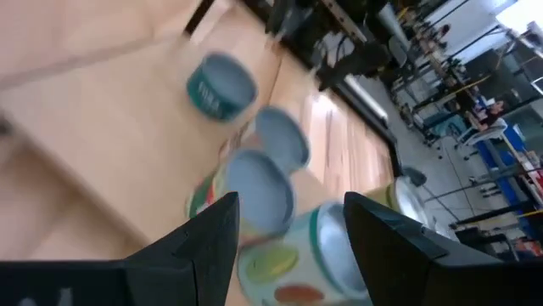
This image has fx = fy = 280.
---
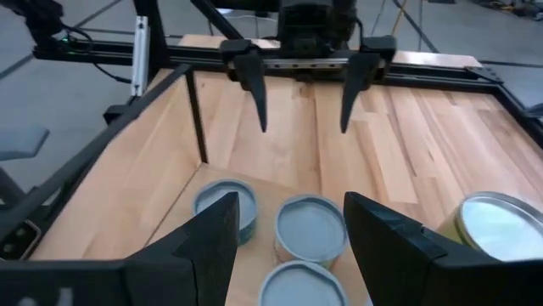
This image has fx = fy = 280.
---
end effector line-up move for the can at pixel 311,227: right 2.5 centimetres and down 8.4 centimetres
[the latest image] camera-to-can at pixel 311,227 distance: 23.3 centimetres
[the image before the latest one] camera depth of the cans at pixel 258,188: 17.9 centimetres
